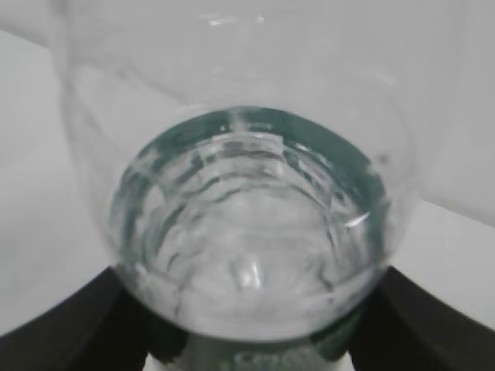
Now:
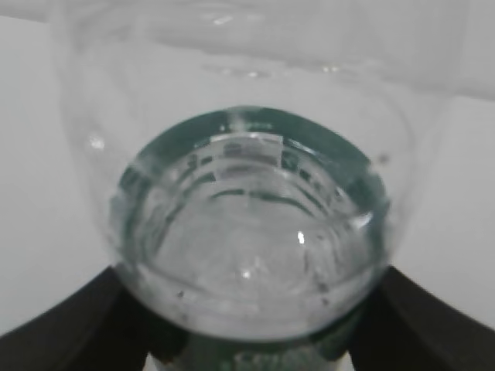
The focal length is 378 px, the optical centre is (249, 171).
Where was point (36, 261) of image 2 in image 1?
hidden
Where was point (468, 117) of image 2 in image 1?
out of view
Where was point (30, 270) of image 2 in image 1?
hidden
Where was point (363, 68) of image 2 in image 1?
[422, 189]
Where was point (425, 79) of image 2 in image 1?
[479, 210]
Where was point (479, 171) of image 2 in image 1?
out of view
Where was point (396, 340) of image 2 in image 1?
on the gripper
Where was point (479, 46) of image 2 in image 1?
out of view
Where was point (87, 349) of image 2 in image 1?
on the gripper
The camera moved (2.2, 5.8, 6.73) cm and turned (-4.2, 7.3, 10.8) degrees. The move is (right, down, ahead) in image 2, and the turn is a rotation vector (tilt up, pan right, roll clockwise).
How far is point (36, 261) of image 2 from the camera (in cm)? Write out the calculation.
In image 1: hidden, so can't triangulate
Depth ≈ 18.0 cm
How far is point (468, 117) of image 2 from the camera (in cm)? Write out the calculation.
In image 1: out of view, so can't triangulate
Depth ≈ 33.0 cm
